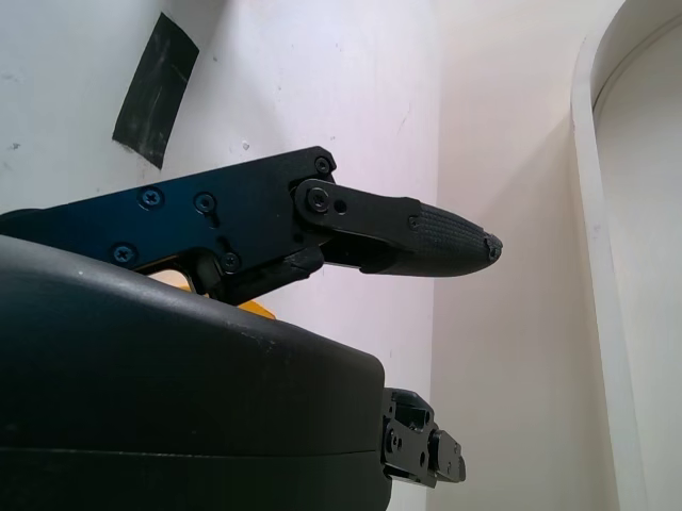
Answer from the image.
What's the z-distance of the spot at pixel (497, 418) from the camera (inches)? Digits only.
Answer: 26.1
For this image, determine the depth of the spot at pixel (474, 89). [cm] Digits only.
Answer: 88.3
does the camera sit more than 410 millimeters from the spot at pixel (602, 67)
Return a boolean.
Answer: True
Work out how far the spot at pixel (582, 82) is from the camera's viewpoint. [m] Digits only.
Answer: 0.754
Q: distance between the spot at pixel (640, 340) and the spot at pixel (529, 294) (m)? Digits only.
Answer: 0.196
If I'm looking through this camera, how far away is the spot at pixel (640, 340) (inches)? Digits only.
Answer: 27.3
